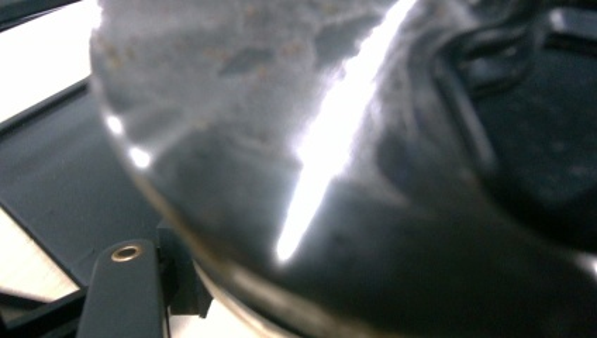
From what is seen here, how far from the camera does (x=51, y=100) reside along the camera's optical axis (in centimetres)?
27.6

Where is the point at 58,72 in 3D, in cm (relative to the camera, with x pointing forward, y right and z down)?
(29.7, -23.6, -9.5)

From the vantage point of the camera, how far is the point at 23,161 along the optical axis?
0.24 metres

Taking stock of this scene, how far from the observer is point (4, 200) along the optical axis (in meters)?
0.22

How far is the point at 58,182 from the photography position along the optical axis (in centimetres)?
23.3

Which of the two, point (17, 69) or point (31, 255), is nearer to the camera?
point (31, 255)

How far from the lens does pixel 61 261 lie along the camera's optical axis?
0.20 meters

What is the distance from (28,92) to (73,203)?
138mm

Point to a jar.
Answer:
[296, 141]

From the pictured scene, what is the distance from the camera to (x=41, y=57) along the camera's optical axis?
0.999ft

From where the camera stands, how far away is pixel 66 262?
0.20 meters

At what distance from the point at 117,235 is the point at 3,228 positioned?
0.265 ft

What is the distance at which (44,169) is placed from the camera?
0.24 m

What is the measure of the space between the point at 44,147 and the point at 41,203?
0.174 feet

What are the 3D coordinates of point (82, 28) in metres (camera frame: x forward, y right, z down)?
(0.335, -0.239, -0.155)

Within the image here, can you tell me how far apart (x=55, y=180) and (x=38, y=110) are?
82 mm

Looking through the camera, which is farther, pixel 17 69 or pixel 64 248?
pixel 17 69
